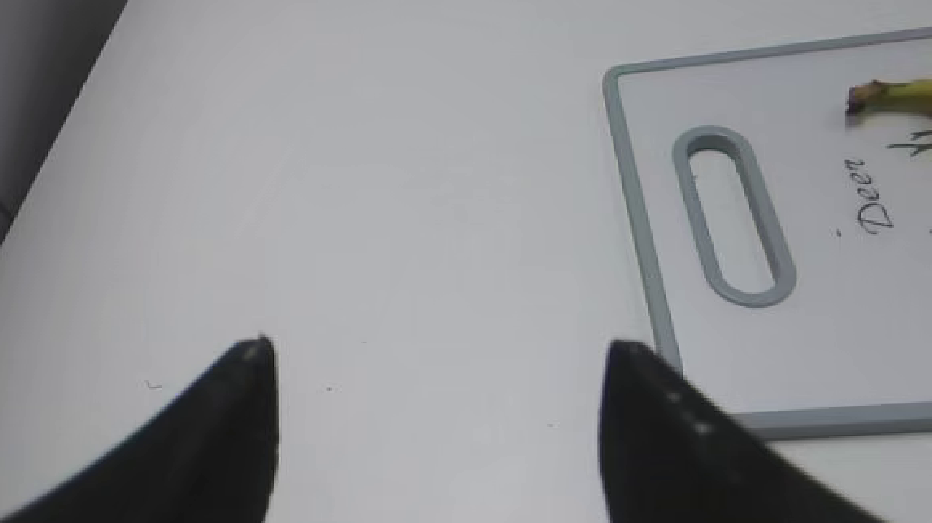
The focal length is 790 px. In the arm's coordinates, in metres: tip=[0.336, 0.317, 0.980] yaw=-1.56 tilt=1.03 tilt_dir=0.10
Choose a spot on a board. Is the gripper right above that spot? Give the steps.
Board: pixel (794, 310)
Going straight down, the gripper lands: below the image
Gap right in the image: about 0.133 m
Gap up in the image: about 0.131 m
Image right, in the arm's axes = (cos(yaw), sin(yaw)) = (cos(-1.56), sin(-1.56)) = (0.011, -1.000)
Image up, in the arm's axes = (-sin(yaw), cos(yaw)) = (1.000, 0.011)
Move = gap right * image right + gap up * image up = 0.133 * (0.011, -1.000) + 0.131 * (1.000, 0.011) = (0.132, -0.132) m
New position = tip + move = (0.336, 0.317) + (0.132, -0.132) = (0.468, 0.185) m
Length of the move = sqrt(0.132^2 + (-0.132)^2) = 0.187 m
Lined up (within 0.02 m)? 0.187 >= 0.02, so no
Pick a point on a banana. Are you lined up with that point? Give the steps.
Banana: pixel (902, 97)
Going straight down, the gripper lands: below the image
Gap right in the image: about 0.215 m
Gap up in the image: about 0.245 m
Image right, in the arm's axes = (cos(yaw), sin(yaw)) = (cos(-1.56), sin(-1.56)) = (0.011, -1.000)
Image up, in the arm's axes = (-sin(yaw), cos(yaw)) = (1.000, 0.011)
Move = gap right * image right + gap up * image up = 0.215 * (0.011, -1.000) + 0.245 * (1.000, 0.011) = (0.247, -0.212) m
New position = tip + move = (0.336, 0.317) + (0.247, -0.212) = (0.583, 0.105) m
Length of the move = sqrt(0.247^2 + (-0.212)^2) = 0.326 m
Lined up (within 0.02 m)? 0.326 >= 0.02, so no
